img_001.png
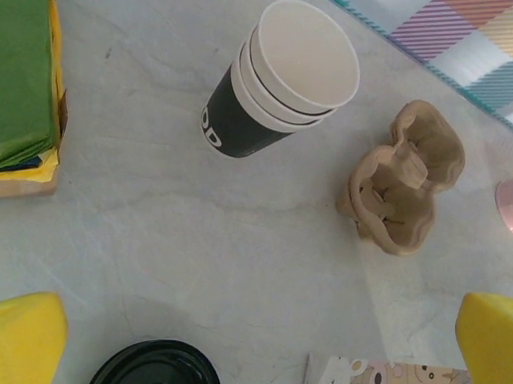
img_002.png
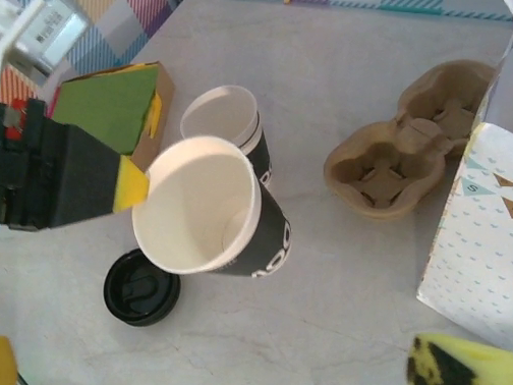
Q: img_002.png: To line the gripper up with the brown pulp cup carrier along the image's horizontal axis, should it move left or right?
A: right
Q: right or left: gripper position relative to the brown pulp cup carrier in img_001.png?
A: left
